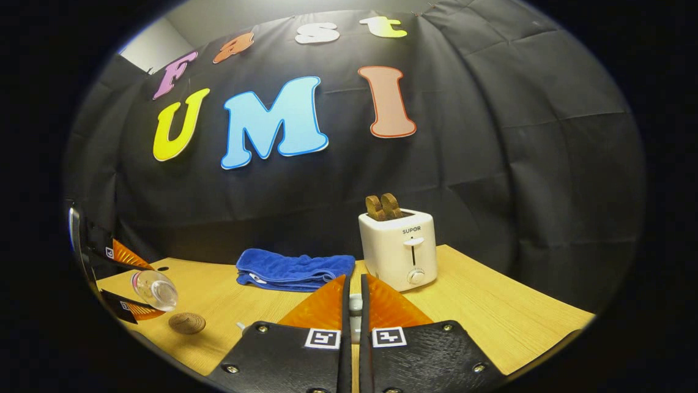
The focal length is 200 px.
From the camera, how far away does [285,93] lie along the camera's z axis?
1.773 feet

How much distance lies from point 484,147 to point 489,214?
238 mm

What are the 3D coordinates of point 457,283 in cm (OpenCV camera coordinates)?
(22.3, 20.5, 31.9)

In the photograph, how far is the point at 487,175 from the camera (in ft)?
1.56

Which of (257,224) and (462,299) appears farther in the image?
(257,224)

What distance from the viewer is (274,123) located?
1.765 ft

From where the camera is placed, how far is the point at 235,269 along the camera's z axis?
518mm

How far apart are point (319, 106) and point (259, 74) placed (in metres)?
0.32

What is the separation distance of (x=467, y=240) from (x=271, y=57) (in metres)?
1.07

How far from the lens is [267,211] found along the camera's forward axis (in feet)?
1.79

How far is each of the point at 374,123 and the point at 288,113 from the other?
0.28 meters

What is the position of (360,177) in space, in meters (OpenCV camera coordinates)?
(0.034, -0.065, 0.569)

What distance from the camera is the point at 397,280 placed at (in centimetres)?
33.1

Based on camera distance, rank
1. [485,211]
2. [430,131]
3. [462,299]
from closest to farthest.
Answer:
[462,299], [485,211], [430,131]

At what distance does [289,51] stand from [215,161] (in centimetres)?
57.6

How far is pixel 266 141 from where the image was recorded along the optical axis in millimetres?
537

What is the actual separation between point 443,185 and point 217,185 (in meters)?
0.74

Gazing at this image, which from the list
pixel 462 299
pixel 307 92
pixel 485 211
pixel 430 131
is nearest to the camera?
pixel 462 299

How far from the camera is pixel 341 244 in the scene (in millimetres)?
572

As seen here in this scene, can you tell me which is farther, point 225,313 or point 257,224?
point 257,224

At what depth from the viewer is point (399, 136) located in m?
0.58

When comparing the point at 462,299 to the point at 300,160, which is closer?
the point at 462,299

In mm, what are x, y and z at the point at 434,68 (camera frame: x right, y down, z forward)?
(337, -573, 552)
